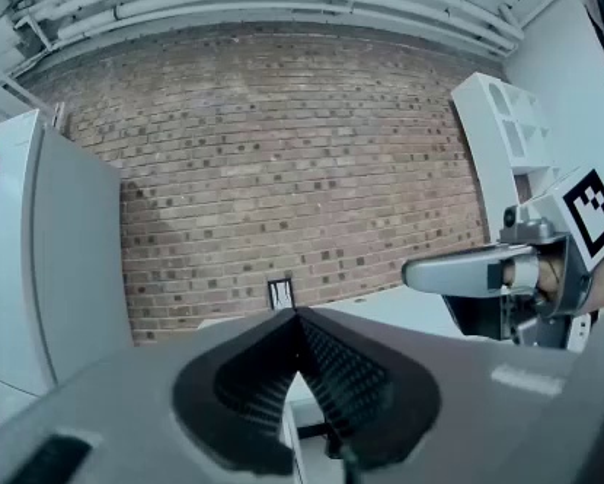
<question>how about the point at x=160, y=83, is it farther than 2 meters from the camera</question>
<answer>no</answer>
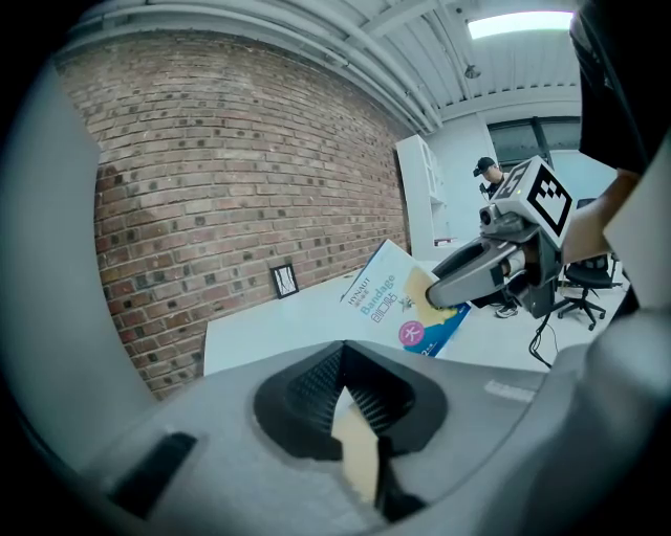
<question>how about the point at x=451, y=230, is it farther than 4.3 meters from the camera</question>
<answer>no</answer>
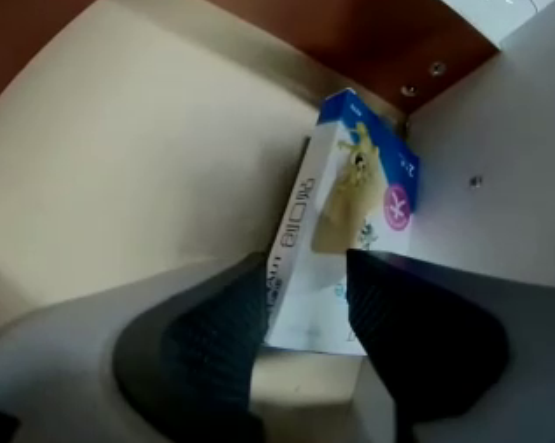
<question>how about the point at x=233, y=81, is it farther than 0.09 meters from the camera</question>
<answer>yes</answer>
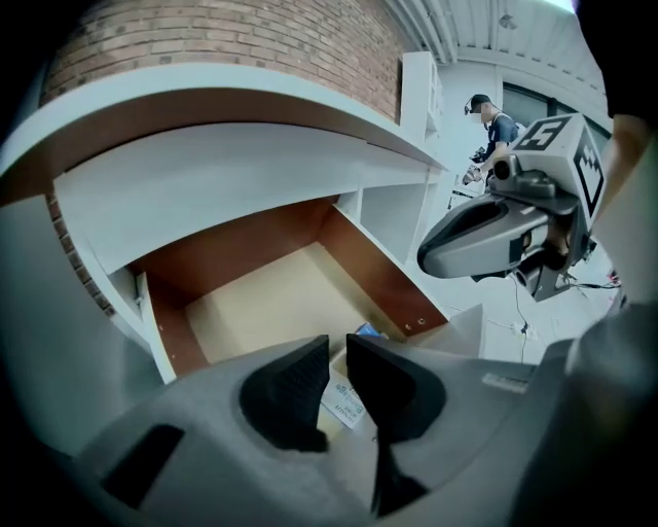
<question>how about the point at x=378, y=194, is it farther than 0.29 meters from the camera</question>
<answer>yes</answer>
